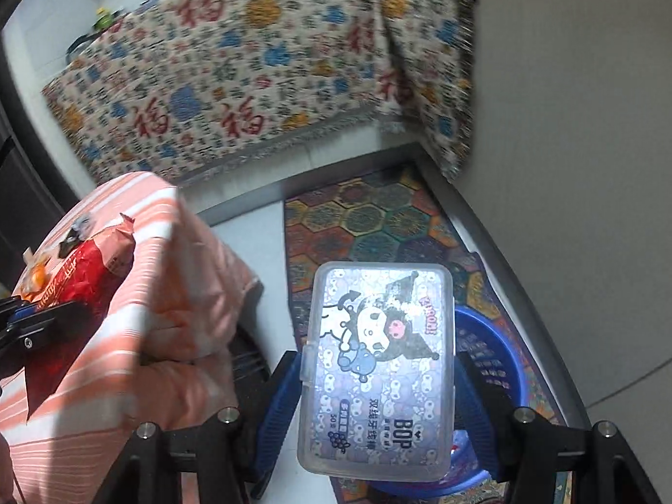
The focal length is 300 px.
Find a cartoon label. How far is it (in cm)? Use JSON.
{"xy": [382, 329], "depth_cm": 10.8}
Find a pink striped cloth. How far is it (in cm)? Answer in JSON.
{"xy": [174, 309], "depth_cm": 30.6}
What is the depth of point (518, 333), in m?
0.59
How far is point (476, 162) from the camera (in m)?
0.57
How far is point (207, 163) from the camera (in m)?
0.72
